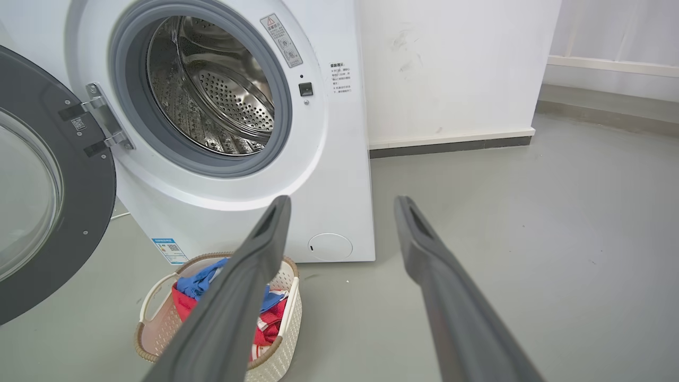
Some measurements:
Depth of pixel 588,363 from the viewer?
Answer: I'd say 18.2 inches.
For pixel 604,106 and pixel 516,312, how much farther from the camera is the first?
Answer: Depth difference is 24.1 inches.
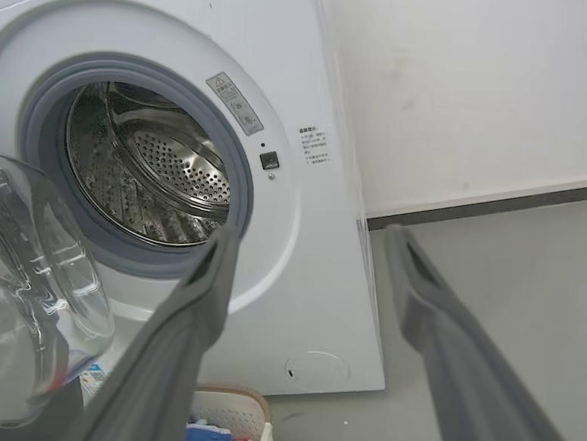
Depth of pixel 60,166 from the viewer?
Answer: I'd say 23.2 inches.
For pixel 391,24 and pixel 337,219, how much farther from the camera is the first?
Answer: Depth difference is 15.8 inches.
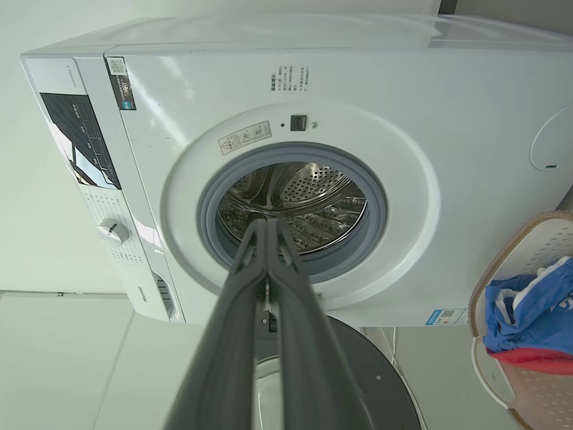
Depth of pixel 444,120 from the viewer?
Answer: I'd say 16.1 inches.
